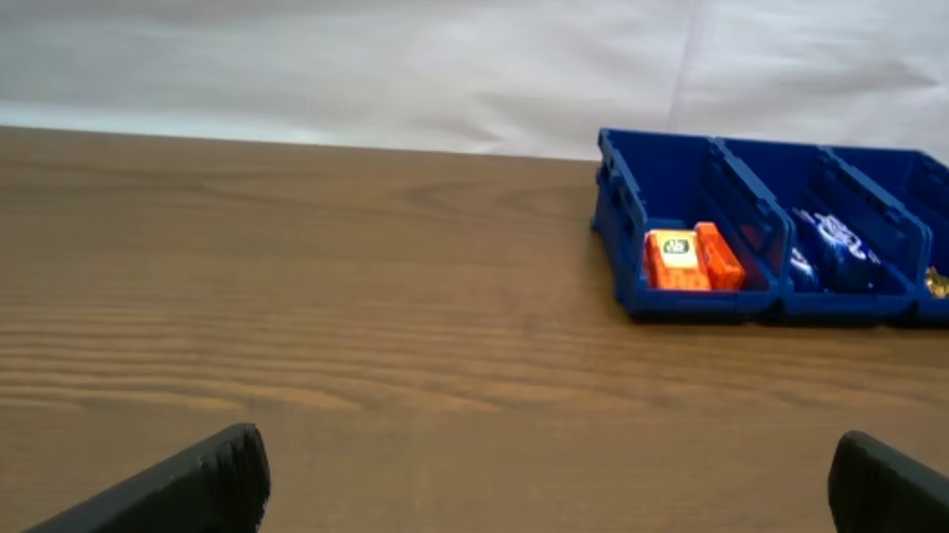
By how much, and which way, is the blue tray at (679, 182) off to the side of the gripper? -> Right: 97 mm.
how far in front of the tool tip is the blue tray at (679, 182), along the approach -> Around 413 mm.
